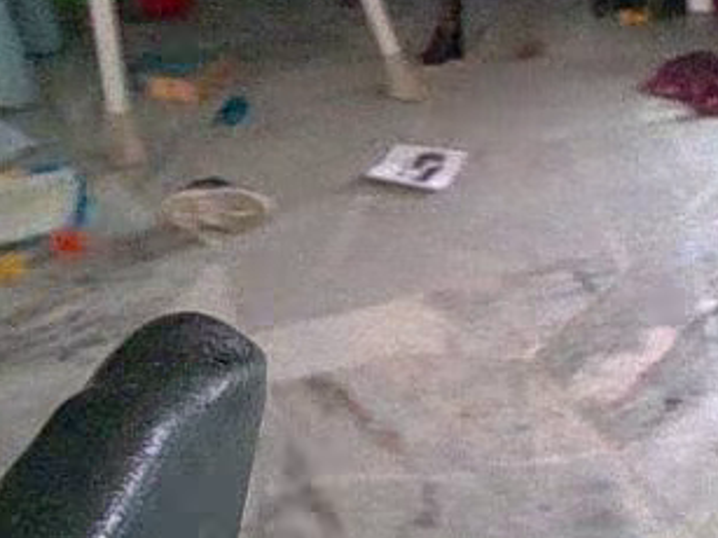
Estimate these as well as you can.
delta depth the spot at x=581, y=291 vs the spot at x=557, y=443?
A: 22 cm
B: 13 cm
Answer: A
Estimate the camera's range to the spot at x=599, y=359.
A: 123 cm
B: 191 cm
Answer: A
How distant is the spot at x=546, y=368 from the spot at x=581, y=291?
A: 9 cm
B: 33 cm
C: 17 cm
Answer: C
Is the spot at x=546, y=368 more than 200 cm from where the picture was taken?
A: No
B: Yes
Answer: A
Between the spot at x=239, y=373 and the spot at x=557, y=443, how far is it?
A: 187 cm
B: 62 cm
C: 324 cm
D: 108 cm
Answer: D
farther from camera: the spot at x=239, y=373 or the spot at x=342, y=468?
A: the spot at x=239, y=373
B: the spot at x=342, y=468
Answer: B
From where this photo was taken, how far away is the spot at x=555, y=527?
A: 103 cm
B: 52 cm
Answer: A
